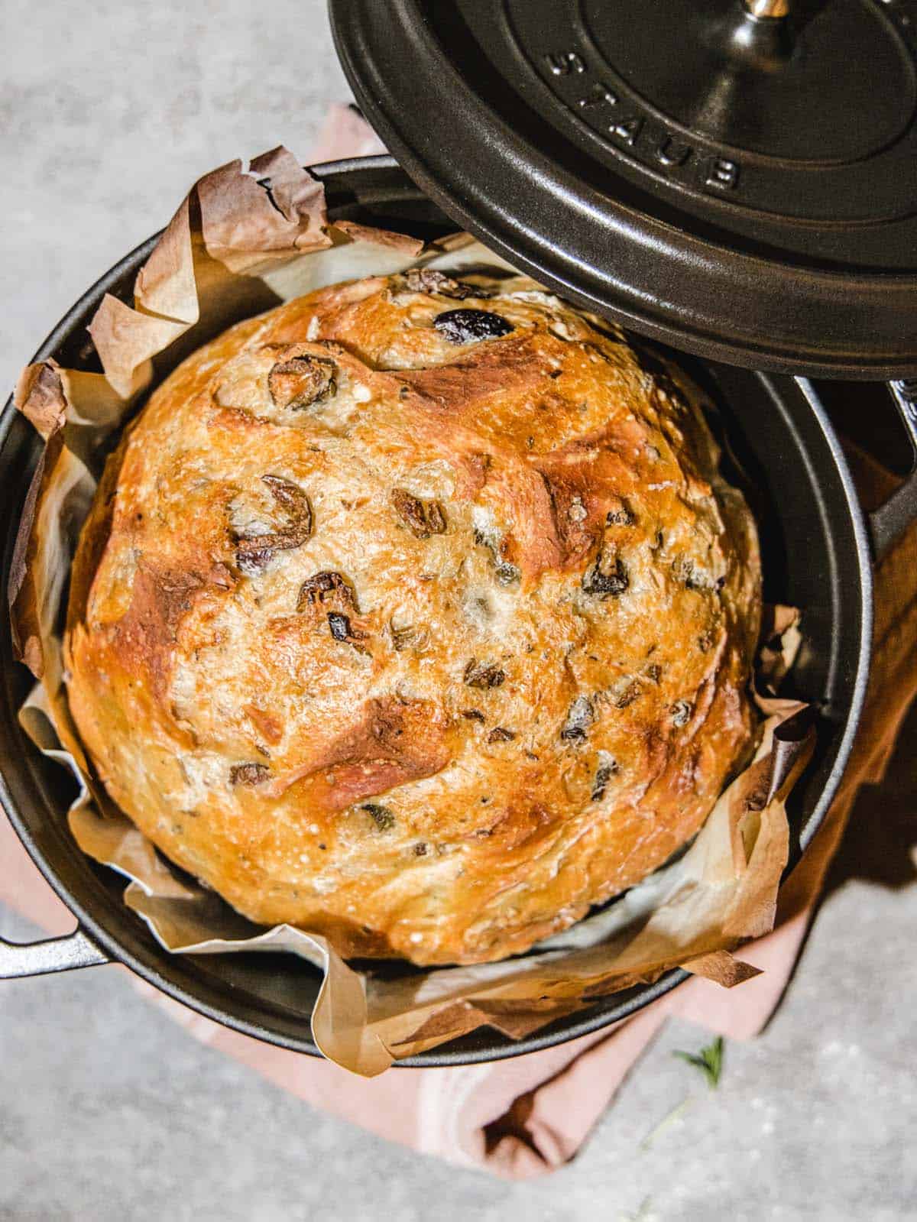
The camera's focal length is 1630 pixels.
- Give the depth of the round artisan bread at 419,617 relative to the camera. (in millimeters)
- 455 millimeters.
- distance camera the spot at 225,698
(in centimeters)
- 46.4 centimeters.
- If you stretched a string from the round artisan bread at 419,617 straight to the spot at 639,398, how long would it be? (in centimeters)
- 9.5 centimeters.
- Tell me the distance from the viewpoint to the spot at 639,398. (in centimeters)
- 48.2 centimeters.
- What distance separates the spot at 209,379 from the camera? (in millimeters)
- 492 millimeters.
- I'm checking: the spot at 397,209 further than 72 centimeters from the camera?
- No.
